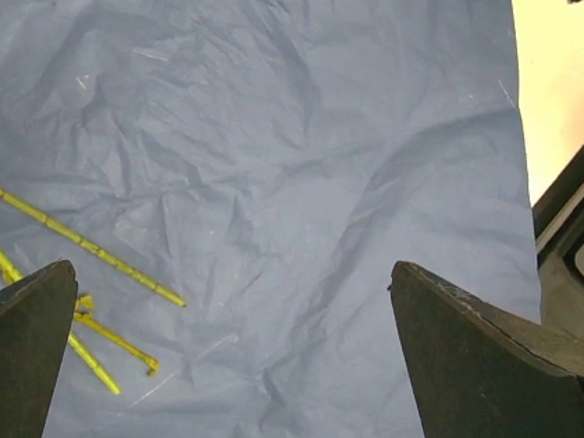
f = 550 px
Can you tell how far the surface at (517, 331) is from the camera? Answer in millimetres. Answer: 99 millimetres.
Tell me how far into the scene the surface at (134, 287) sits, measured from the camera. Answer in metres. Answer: 0.323 metres.
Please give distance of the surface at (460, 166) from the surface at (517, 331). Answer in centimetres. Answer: 31.1 centimetres.
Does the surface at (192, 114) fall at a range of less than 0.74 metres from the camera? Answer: Yes.
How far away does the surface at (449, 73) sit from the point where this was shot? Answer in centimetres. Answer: 38.2 centimetres.
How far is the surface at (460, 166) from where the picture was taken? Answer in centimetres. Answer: 39.4 centimetres.
